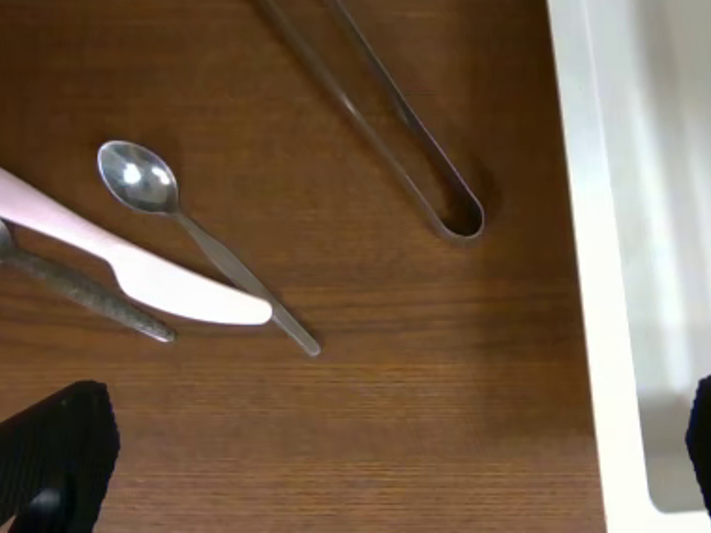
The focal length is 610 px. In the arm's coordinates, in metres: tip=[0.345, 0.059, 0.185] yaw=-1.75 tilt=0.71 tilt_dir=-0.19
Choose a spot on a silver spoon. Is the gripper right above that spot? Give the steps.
Silver spoon: at (136, 175)
Going straight down, the gripper lands at: (399, 373)
Error right in the picture ≈ -0.124 m
Error up in the picture ≈ 0.087 m
Picture right, in the arm's axes = (cos(yaw), sin(yaw)) = (cos(-1.75), sin(-1.75)) = (-0.178, -0.984)
Picture up, in the arm's axes = (-sin(yaw), cos(yaw)) = (0.984, -0.178)
Move = error right × picture right + error up × picture up = -0.124 × (-0.178, -0.984) + 0.087 × (0.984, -0.178) = (0.108, 0.107) m
New position = tip + move = (0.345, 0.059) + (0.108, 0.107) = (0.453, 0.166) m
Distance to move = √(0.108² + 0.107²) = 0.152 m
Lined up (within 0.02 m)? 0.152 ≥ 0.02, so no
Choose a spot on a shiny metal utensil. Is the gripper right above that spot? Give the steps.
Shiny metal utensil: at (462, 231)
Going straight down, the gripper lands at: (399, 373)
Error right in the picture ≈ 0.029 m
Error up in the picture ≈ 0.067 m
Picture right, in the arm's axes = (cos(yaw), sin(yaw)) = (cos(-1.75), sin(-1.75)) = (-0.178, -0.984)
Picture up, in the arm's axes = (-sin(yaw), cos(yaw)) = (0.984, -0.178)
Move = error right × picture right + error up × picture up = 0.029 × (-0.178, -0.984) + 0.067 × (0.984, -0.178) = (0.061, -0.040) m
New position = tip + move = (0.345, 0.059) + (0.061, -0.040) = (0.406, 0.019) m
Distance to move = √(0.061² + (-0.040)²) = 0.073 m
Lined up (within 0.02 m)? 0.073 ≥ 0.02, so no
